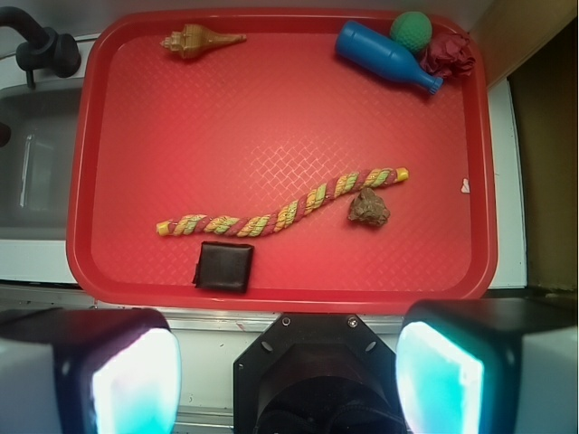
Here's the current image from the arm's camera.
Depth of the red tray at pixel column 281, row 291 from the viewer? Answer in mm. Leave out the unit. 285
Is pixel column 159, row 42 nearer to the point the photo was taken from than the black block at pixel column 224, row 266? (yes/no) no
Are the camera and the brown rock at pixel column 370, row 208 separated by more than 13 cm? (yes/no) yes
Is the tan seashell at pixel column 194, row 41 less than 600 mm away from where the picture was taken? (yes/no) yes
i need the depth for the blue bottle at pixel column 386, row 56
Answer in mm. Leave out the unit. 278
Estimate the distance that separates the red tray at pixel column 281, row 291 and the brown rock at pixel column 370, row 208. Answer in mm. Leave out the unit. 114
